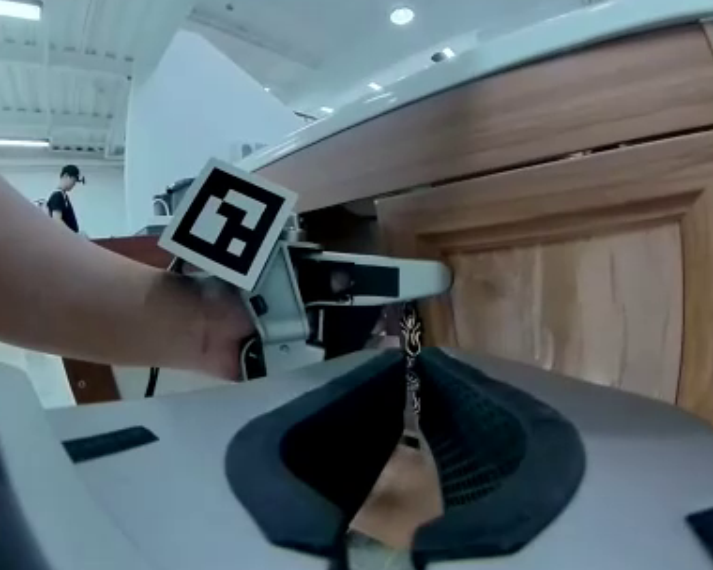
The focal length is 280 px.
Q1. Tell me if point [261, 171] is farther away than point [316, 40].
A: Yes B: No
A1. B: No

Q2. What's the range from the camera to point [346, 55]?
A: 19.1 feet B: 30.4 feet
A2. A: 19.1 feet

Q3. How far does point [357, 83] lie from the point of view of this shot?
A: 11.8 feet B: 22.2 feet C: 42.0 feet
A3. B: 22.2 feet

